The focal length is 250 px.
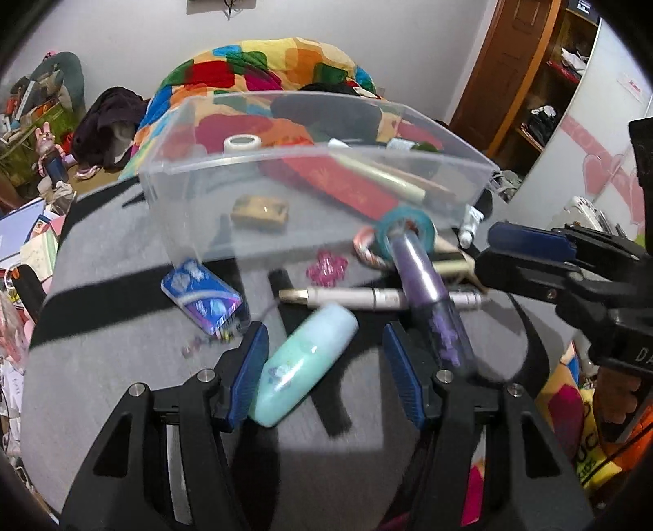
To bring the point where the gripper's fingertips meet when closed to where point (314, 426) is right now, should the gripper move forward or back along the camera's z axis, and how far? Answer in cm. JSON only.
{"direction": "back", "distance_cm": 3.2}

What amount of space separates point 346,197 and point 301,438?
0.133 metres

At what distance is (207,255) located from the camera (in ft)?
0.478

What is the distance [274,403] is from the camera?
0.306 ft

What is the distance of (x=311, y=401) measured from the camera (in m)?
0.107

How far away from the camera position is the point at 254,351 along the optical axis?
0.307 ft

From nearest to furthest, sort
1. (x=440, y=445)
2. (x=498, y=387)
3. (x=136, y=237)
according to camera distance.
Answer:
(x=440, y=445), (x=498, y=387), (x=136, y=237)

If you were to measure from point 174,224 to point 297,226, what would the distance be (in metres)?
0.074

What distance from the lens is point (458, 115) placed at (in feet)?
6.149

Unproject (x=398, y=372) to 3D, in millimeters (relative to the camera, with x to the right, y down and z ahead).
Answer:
(28, 42, 88)

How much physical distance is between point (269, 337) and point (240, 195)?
0.247ft

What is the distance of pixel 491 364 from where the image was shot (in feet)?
0.421

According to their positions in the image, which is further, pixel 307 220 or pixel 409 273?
pixel 307 220

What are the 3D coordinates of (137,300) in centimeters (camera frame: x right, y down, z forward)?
(-11.7, 2.3, 12.1)

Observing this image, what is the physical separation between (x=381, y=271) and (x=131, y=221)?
0.644 ft

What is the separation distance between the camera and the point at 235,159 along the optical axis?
103 millimetres

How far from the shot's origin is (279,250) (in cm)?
16.6

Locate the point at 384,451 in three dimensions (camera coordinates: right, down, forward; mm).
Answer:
(27, 89, 93)

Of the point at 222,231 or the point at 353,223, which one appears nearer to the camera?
the point at 222,231

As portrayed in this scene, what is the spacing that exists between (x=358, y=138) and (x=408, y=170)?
164mm

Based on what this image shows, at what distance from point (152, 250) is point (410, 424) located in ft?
0.636

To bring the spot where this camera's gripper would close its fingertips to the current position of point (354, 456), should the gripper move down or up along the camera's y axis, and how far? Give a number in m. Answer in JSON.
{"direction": "down", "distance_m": 0.054}

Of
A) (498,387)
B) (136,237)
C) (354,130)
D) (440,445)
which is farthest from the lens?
(354,130)

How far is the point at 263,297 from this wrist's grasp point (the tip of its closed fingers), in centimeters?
4.1

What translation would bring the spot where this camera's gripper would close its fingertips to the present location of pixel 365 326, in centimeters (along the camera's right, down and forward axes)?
(2.2, 0.1, 0.8)

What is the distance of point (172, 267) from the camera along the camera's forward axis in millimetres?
143

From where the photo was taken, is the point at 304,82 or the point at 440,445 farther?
the point at 304,82
